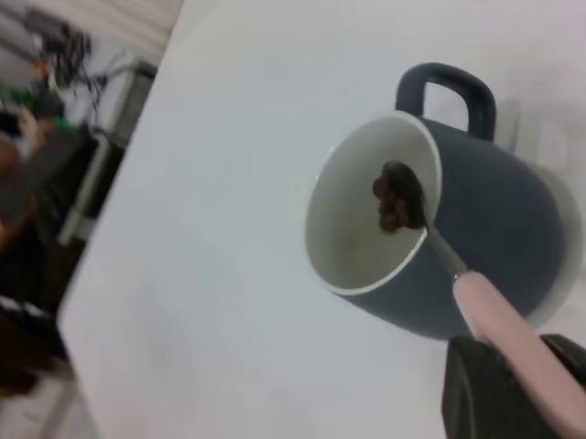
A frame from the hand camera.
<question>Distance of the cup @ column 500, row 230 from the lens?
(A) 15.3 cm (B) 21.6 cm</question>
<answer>B</answer>
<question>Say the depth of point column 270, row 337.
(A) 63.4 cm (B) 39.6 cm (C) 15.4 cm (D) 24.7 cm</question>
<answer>B</answer>
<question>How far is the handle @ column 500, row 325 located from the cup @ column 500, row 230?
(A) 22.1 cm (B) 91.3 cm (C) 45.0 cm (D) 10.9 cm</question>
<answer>D</answer>
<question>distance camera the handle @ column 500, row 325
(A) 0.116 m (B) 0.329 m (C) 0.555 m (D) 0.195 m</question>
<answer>A</answer>
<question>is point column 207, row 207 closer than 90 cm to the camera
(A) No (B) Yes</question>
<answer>B</answer>
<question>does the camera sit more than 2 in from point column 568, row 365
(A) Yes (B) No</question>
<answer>A</answer>
